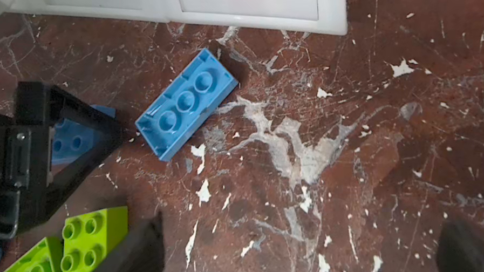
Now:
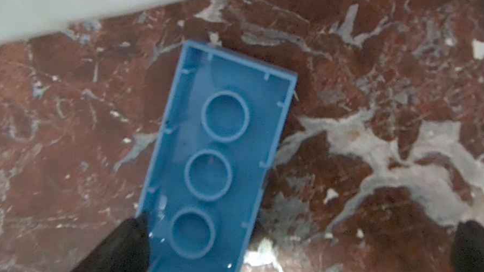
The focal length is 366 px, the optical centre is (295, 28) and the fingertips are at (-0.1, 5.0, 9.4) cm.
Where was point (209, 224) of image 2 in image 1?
[175, 121]
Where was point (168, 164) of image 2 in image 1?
[174, 92]
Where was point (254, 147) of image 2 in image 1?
[208, 98]
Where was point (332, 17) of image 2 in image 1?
[265, 57]
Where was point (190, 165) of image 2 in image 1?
[181, 95]
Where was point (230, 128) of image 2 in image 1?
[203, 87]
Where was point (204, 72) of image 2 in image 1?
[206, 59]
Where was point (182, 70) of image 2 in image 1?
[197, 58]
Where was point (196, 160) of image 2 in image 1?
[184, 93]
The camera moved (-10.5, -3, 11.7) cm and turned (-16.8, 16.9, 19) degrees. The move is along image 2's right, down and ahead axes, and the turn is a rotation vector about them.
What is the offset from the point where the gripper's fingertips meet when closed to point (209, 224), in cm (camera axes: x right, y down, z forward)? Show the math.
Match in image 1: (175, 121)
Lens distortion: small
With the camera's turn undone = (175, 121) rotated by (16.8, -16.9, -19) degrees = (75, 74)
Disparity in y = 74 - 224 = -150 px
Pixels from centre = 74 - 28 = 46 px
Depth = (focal length · move down - pixels from centre · move ahead) / disparity = (366 · (-3) - 46 · 11.7) / (-150) = (-1098 - 538.2) / (-150) = -1636.2 / (-150) = 10.9 cm
Right of the camera ≈ -2.6 cm
Down from the camera ≈ 5.5 cm
From the fingertips = (right, down, depth) - fingertips = (-2.6, 5.5, 10.9) - (-0.1, 5.0, 9.4) = (-2.5, 0.5, 1.5) cm
Between the fingers? maybe
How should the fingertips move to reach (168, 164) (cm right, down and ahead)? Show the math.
Match in image 1: (174, 92)
Lens distortion: small
With the camera's turn undone = (174, 92) rotated by (16.8, -16.9, -19) degrees = (58, 46)
Disparity in y = 46 - 164 = -118 px
Pixels from centre = 46 - 28 = 18 px
Depth = (focal length · move down - pixels from centre · move ahead) / disparity = (366 · (-3) - 18 · 11.7) / (-118) = (-1098 - 210.6) / (-118) = -1308.6 / (-118) = 11.1 cm
Right of the camera ≈ -3.9 cm
Down from the camera ≈ 3.9 cm
From the fingertips = (right, down, depth) - fingertips = (-3.9, 3.9, 11.1) - (-0.1, 5.0, 9.4) = (-3.8, -1.1, 1.7) cm
Between the fingers? no
